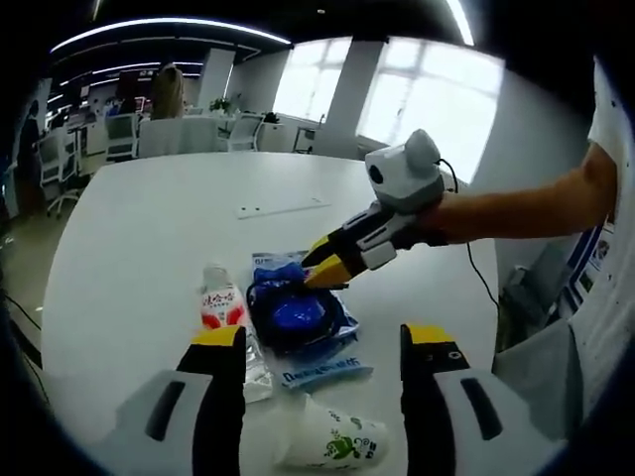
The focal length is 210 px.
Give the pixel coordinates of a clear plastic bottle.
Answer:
(223, 307)

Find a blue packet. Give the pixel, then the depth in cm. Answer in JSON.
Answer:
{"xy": [298, 315], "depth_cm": 22.5}

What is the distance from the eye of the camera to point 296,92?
3.452 m

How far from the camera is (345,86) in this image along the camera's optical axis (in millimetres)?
2653

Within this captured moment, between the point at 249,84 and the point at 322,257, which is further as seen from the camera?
the point at 249,84

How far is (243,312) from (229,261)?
0.148 meters

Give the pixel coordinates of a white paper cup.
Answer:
(332,446)

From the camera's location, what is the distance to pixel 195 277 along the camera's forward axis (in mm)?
261

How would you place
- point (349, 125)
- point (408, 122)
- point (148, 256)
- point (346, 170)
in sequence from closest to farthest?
point (148, 256)
point (346, 170)
point (408, 122)
point (349, 125)

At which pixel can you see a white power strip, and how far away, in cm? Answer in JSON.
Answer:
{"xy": [283, 208], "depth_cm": 51.5}

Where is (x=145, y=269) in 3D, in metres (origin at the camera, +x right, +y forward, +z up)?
(-0.272, 0.230, -0.052)

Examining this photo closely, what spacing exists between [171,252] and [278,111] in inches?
180.01

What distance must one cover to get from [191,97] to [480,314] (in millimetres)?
6387

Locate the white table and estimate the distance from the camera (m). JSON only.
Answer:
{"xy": [149, 248], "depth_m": 0.265}

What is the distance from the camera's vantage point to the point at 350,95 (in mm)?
2648

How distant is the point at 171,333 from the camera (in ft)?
0.577

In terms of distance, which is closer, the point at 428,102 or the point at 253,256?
the point at 253,256

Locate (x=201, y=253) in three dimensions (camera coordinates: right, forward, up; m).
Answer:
(-0.202, 0.305, -0.030)

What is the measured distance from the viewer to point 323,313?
22.3 cm

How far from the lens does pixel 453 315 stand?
0.334 metres

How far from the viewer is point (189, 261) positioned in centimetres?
27.9

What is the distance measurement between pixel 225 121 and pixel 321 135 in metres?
1.750
